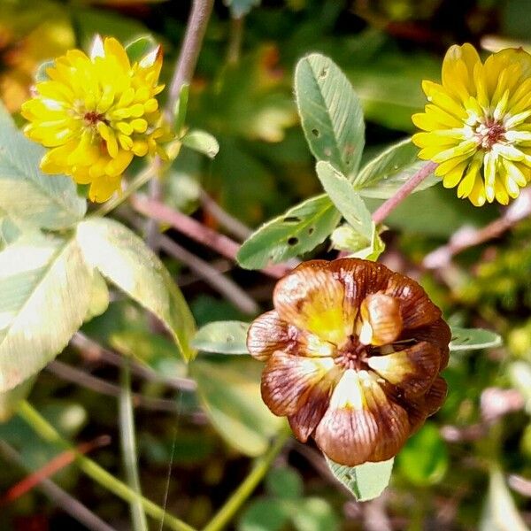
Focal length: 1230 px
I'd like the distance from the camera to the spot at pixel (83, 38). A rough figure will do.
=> Roughly 144 mm
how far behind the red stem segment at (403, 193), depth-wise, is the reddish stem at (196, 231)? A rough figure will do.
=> Roughly 22 mm
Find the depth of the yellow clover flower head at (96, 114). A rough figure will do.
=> Roughly 96 mm
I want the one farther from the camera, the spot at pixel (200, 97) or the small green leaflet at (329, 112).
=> The spot at pixel (200, 97)
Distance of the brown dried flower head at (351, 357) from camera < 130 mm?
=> Yes
